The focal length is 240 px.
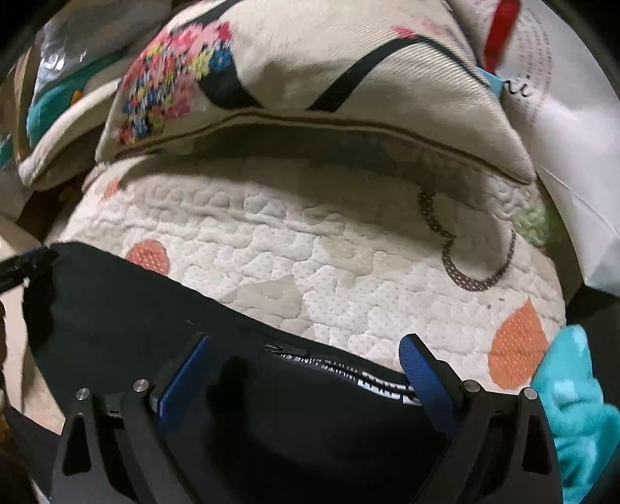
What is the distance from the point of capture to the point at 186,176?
0.187 meters

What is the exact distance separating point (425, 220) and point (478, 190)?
8.8cm

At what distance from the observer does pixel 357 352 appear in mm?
150

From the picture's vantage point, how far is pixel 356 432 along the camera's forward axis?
0.113 metres

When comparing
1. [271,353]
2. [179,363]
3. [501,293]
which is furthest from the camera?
[501,293]

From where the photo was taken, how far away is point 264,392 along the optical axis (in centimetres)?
12.7

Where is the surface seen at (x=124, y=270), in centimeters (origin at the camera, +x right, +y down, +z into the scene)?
(-15.4, 0.3, 16.0)

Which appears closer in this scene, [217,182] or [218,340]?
[218,340]

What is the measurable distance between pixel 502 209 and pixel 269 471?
0.307 metres

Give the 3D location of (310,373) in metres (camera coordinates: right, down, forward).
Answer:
(0.002, 0.064, 0.134)

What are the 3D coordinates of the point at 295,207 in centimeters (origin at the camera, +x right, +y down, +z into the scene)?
(-0.9, -4.6, 18.4)

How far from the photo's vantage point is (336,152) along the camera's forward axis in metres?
0.190

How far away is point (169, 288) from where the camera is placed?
0.159 m

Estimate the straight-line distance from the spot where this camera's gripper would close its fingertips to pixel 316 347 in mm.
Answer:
25

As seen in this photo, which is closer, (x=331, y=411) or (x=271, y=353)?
(x=331, y=411)

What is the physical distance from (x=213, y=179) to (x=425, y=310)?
0.202 m

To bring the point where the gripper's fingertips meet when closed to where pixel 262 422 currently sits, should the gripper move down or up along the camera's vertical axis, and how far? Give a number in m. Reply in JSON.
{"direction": "down", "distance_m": 0.053}

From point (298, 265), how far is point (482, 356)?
0.544 feet

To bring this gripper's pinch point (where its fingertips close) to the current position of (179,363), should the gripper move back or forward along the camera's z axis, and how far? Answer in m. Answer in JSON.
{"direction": "back", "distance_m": 0.045}

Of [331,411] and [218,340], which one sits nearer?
[331,411]

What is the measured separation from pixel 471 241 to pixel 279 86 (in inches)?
7.73

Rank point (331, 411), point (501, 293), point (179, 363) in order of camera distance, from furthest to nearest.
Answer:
point (501, 293), point (331, 411), point (179, 363)

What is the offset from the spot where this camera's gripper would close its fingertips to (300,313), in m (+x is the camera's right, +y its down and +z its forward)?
(-0.005, -0.005, 0.032)

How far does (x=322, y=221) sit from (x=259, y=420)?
0.146 meters

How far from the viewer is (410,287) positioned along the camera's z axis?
0.554 ft

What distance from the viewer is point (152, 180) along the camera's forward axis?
189mm

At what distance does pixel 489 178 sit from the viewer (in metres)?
0.198
